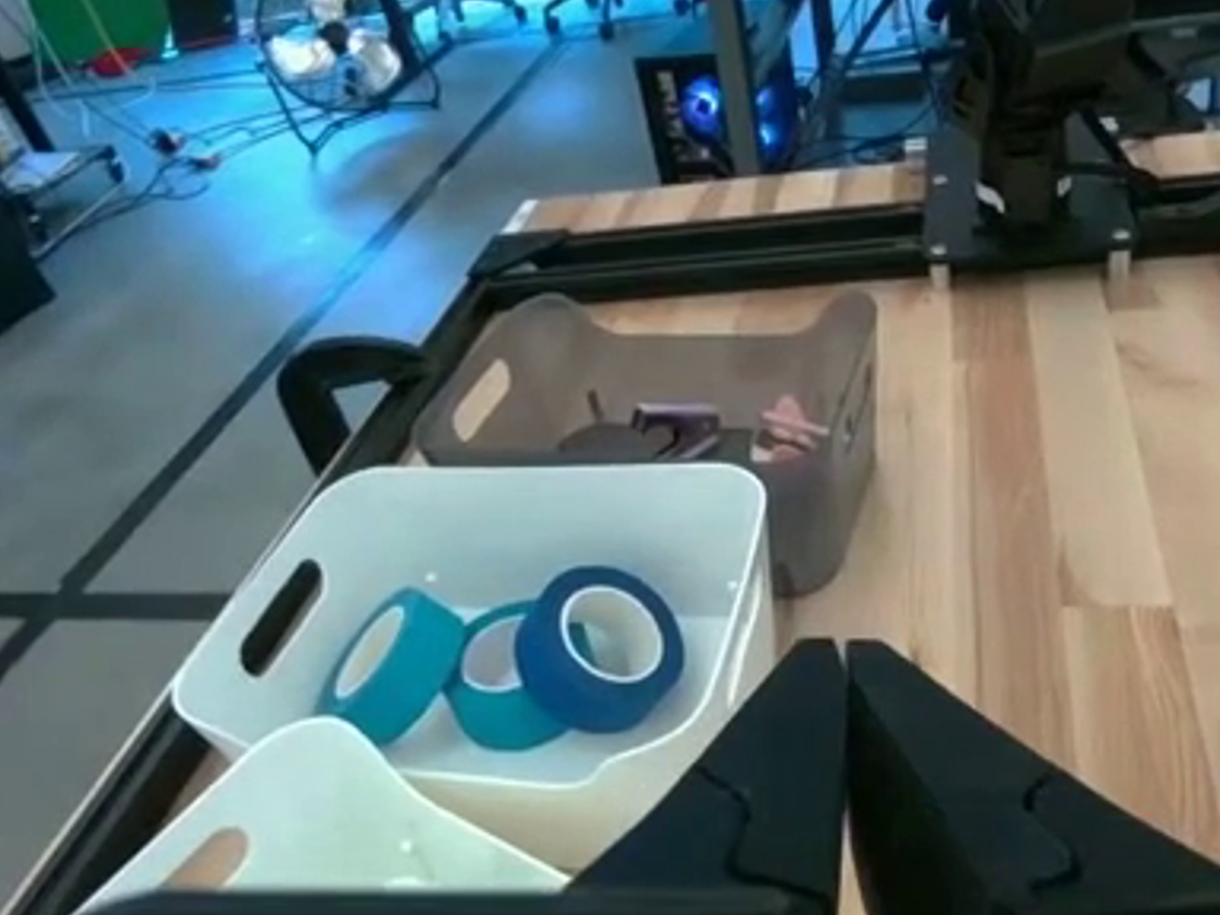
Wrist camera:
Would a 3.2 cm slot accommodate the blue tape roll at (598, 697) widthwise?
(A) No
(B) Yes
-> (A) No
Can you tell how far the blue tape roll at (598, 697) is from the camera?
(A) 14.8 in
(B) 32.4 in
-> (A) 14.8 in
